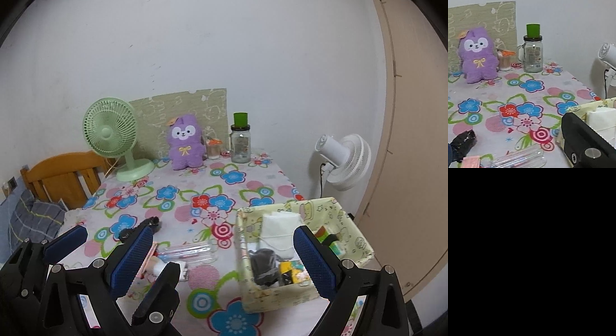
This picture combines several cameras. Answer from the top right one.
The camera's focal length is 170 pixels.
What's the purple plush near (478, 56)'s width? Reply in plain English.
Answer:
Best guess: 5.1 inches.
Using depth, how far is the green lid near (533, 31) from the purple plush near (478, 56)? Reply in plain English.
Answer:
I get 8.8 inches.
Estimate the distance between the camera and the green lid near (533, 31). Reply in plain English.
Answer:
23.6 inches or so.
